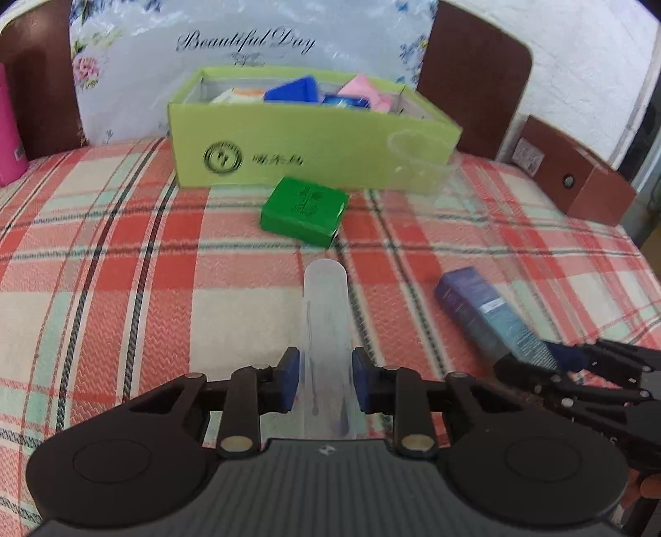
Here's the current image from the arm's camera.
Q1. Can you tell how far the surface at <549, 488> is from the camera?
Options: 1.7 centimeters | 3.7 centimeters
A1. 3.7 centimeters

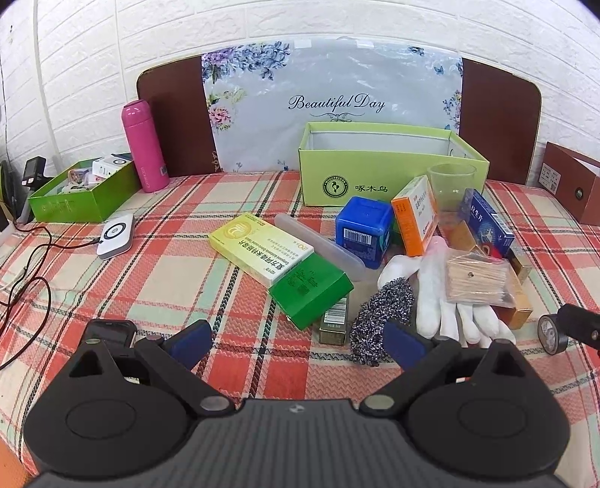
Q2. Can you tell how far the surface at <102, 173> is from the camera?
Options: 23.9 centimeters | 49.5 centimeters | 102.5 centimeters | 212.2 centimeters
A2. 49.5 centimeters

